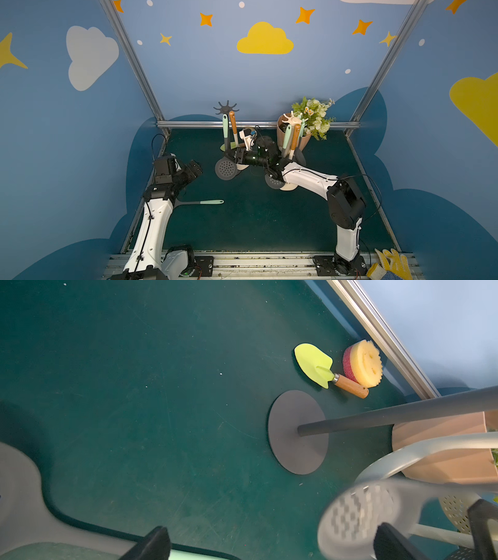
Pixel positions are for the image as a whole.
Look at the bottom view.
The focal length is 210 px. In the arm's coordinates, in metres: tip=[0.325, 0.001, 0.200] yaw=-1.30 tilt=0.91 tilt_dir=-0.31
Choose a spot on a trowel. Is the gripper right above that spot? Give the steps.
Trowel: at (314, 366)
Going straight down, the gripper lands at: (180, 492)
Error right in the picture ≈ 0.220 m
Error up in the picture ≈ 0.203 m
Picture right, in the arm's axes = (cos(yaw), sin(yaw)) = (cos(-1.30), sin(-1.30)) = (0.267, -0.964)
Picture up, in the arm's axes = (-sin(yaw), cos(yaw)) = (0.964, 0.267)
Move = error right × picture right + error up × picture up = 0.220 × (0.267, -0.964) + 0.203 × (0.964, 0.267) = (0.254, -0.158) m
Target = tip + move = (0.325, 0.001) + (0.254, -0.158) = (0.579, -0.157) m
Distance to move = √(0.254² + (-0.158)²) = 0.299 m
Lined up (within 0.02 m)? 0.299 ≥ 0.02, so no
